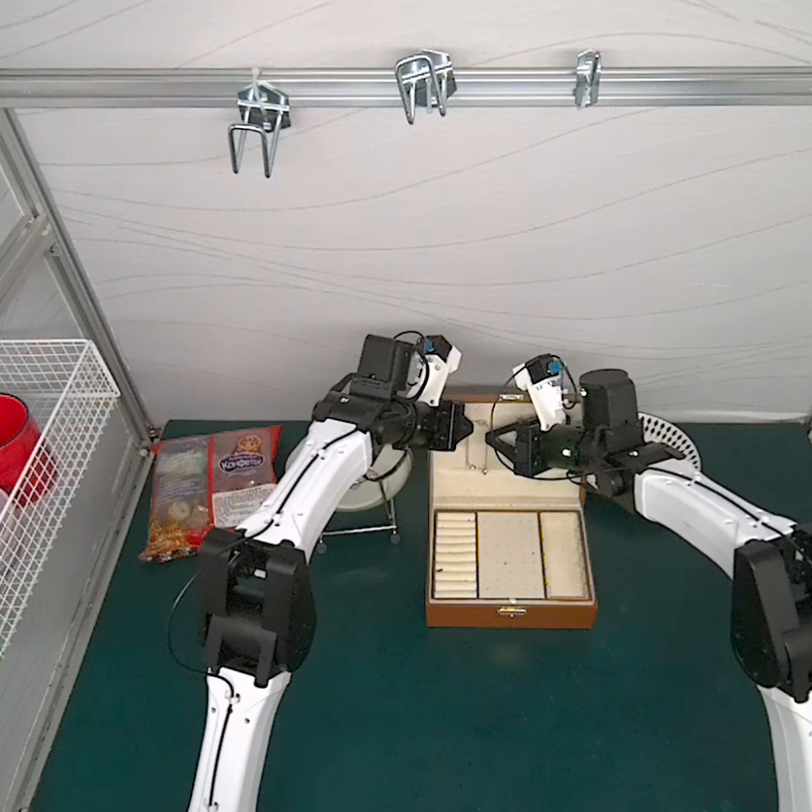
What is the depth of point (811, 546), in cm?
62.1
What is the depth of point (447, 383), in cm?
91.3
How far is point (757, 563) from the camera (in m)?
0.585
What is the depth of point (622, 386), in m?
0.798
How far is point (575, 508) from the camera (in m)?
1.053
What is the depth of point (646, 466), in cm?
75.7
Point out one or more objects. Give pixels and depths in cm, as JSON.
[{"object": "red candy bag", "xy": [202, 484], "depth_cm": 109.5}, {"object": "white patterned rim bowl", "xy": [654, 430], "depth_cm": 120.1}, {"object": "speckled cream plate", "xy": [386, 472], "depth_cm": 90.4}, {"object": "brown jewelry box", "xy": [509, 550], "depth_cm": 99.9}, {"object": "chrome wire plate stand", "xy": [392, 528], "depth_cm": 106.8}]
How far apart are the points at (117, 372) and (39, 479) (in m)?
0.529
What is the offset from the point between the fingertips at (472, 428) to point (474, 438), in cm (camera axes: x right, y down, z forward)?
0.3, 1.3, 0.8
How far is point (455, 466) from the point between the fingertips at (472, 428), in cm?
7.1
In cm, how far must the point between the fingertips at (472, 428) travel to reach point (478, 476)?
8.4
